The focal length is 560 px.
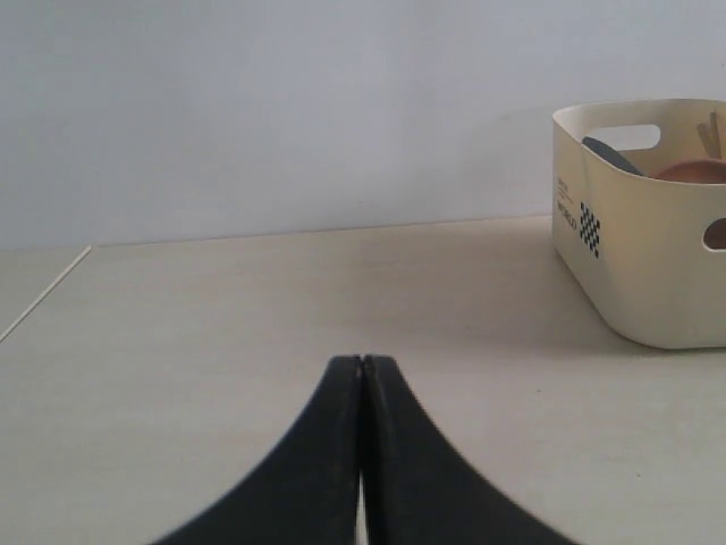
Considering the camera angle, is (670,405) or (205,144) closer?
(670,405)

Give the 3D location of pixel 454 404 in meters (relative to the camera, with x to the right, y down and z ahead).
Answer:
(0.067, 0.114, 0.405)

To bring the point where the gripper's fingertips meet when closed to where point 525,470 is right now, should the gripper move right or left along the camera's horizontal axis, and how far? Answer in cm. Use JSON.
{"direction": "right", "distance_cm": 10.0}

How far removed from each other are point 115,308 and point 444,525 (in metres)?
0.567

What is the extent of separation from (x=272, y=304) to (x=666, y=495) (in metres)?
0.354

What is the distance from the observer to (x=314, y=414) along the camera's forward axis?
0.090m

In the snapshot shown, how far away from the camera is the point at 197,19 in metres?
0.588

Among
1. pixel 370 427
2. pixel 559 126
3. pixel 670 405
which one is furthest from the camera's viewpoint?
pixel 559 126

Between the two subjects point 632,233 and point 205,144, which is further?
point 205,144

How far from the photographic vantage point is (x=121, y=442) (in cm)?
39.8

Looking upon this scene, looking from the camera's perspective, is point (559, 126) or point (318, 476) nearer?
point (318, 476)

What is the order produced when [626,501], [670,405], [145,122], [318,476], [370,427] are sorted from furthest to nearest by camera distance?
[145,122], [670,405], [626,501], [370,427], [318,476]

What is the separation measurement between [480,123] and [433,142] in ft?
0.186

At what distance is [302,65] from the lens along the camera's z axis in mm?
611

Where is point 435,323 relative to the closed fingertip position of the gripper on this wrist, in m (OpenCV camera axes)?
(0.064, 0.036, 0.379)

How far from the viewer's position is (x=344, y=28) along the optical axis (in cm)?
59.5

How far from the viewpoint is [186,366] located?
0.470 meters

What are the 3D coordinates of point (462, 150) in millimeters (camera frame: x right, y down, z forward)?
(119, -115, 660)

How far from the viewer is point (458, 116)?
641 mm

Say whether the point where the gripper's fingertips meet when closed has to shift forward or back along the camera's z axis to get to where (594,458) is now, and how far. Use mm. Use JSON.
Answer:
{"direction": "forward", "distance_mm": 232}

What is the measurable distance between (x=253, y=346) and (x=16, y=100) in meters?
0.404

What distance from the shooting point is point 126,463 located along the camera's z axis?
37.9 cm

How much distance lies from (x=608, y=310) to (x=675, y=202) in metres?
0.117

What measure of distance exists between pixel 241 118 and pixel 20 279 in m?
0.310

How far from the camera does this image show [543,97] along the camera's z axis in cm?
63.3

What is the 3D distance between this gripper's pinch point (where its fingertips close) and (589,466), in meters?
0.285

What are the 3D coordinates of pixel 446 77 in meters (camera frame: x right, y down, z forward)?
(0.095, -0.188, 0.621)
